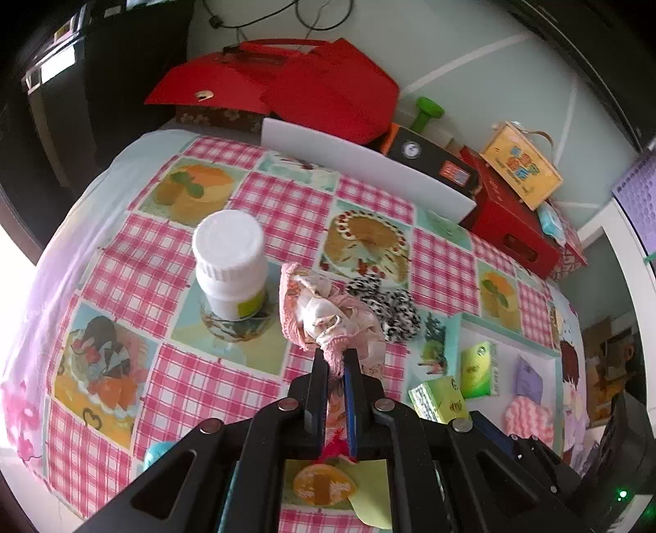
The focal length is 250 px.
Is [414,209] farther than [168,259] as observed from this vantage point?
Yes

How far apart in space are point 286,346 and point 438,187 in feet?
1.15

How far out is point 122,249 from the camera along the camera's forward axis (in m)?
0.21

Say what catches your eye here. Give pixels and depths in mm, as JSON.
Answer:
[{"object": "pink scrunchie", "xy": [324, 314], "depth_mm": 116}, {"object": "leopard-print scrunchie", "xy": [386, 306], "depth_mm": 251}, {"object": "white pill bottle", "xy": [232, 263], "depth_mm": 144}]

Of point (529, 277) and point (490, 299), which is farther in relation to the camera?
point (529, 277)

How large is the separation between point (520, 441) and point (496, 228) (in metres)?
0.45

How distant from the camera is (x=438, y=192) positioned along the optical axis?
15.14 inches

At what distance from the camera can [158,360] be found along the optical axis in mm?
185

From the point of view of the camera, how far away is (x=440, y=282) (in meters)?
0.32

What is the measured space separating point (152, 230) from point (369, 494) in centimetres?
34.8

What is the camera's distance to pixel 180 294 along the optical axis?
21.6cm

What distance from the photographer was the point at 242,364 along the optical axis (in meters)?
0.21

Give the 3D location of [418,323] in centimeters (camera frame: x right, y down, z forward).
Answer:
(9.2, 3.7, 25.8)

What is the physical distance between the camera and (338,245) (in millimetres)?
294

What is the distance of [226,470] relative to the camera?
5.7cm

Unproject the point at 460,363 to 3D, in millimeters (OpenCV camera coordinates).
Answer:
(154, 91, 266)

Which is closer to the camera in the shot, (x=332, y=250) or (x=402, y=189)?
(x=332, y=250)

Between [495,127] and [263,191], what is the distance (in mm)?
621
